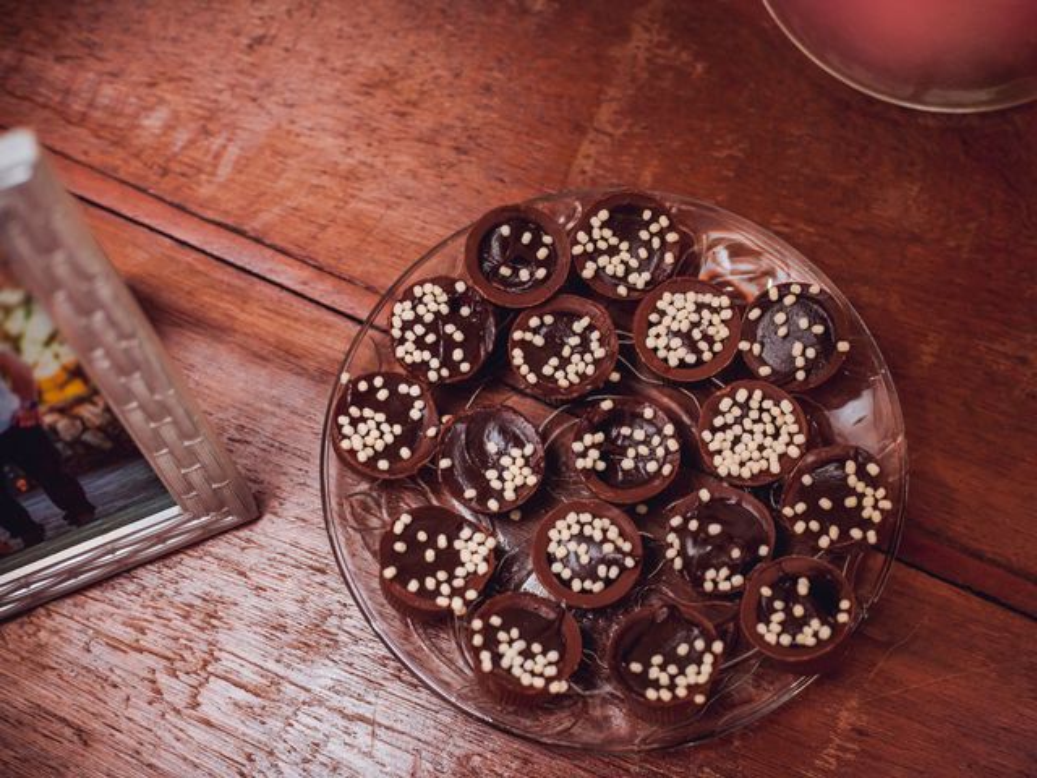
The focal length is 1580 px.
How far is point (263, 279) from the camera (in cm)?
58.7
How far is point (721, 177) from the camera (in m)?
0.601
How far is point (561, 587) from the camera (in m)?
0.527
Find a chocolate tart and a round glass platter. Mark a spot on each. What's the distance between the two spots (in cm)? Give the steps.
Chocolate tart: pixel (665, 662), depth: about 52.0 cm
Round glass platter: pixel (593, 688), depth: about 52.5 cm
Gap across the image: about 2.5 cm
Depth gap = 52.5 - 52.0 = 0.5 cm
Straight-line distance = sqrt(gap across the image^2 + depth gap^2) = sqrt(2.5^2 + 0.5^2) = 2.5 cm
